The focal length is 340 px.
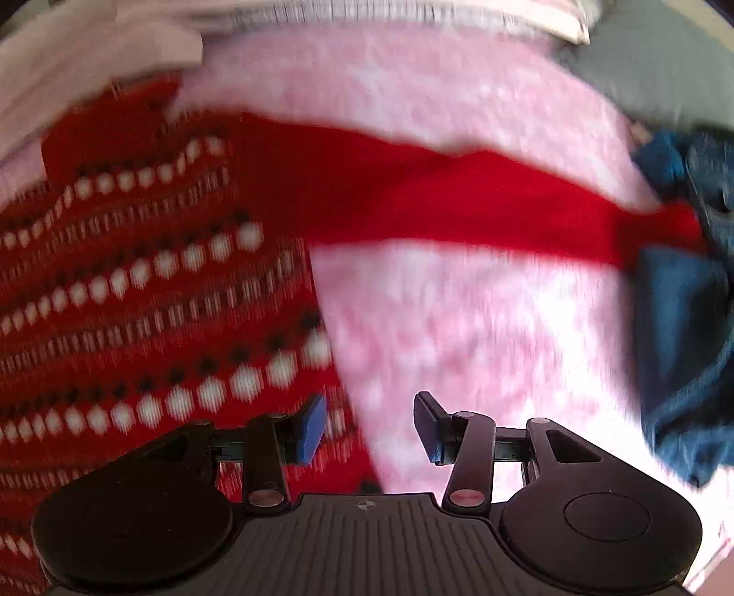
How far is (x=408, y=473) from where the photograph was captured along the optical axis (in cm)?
19.5

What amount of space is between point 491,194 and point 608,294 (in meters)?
0.151

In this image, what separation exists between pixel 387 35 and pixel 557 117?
0.295m

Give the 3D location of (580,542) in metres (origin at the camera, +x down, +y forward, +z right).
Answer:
(0.037, 0.038, 0.036)

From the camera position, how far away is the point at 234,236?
9.71 inches

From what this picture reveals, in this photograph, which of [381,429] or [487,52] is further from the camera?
[487,52]

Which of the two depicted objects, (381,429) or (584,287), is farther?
(584,287)

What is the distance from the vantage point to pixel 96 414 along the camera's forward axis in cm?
18.4

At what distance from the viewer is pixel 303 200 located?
0.266 meters

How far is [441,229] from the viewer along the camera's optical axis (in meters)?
0.270

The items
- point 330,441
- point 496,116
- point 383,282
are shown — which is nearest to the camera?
point 330,441

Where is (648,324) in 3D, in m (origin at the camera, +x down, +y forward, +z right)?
(0.006, 0.212, 0.246)

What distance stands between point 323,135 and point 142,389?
275 millimetres

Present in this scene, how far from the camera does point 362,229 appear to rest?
26.1 centimetres

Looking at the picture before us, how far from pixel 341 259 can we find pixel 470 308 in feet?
0.337

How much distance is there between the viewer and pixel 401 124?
0.320 meters

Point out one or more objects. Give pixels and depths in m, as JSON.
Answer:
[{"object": "pink fluffy blanket", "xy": [458, 321], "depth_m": 0.239}]

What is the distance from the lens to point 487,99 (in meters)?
0.361
